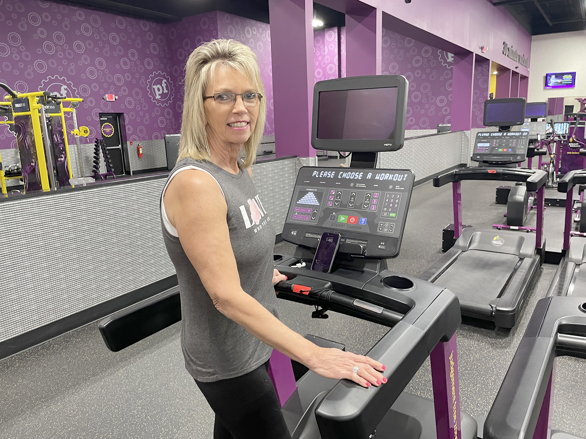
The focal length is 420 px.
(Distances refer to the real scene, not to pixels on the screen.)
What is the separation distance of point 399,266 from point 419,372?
1560 millimetres

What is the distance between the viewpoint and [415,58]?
11.1 metres

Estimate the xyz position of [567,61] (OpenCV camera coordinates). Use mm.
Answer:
(10521, -6068, 16094)

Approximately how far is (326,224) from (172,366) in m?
1.35

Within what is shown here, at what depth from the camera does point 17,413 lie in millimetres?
2018

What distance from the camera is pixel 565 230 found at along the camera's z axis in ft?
11.5

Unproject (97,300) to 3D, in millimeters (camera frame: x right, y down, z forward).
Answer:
(-1314, 546, 2824)

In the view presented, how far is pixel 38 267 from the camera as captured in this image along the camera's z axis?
2.52m

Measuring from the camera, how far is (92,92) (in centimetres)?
769

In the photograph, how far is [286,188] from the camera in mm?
4430

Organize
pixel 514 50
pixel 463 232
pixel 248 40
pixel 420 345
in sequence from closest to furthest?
pixel 420 345
pixel 463 232
pixel 248 40
pixel 514 50

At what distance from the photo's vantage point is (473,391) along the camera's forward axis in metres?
2.02

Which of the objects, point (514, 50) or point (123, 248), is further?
point (514, 50)

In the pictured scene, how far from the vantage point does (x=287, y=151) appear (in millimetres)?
4680

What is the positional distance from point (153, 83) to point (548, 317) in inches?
355

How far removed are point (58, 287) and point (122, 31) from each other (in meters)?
7.07

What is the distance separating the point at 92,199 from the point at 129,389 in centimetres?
127

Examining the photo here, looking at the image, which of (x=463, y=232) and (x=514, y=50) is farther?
(x=514, y=50)

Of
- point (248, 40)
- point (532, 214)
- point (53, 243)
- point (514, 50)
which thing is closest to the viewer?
point (53, 243)

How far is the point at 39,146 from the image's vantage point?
3633 mm

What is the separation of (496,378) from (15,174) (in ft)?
19.2

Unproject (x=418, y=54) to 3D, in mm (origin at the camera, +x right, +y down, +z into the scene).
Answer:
(3289, -4321, 11008)

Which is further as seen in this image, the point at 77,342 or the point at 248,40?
the point at 248,40
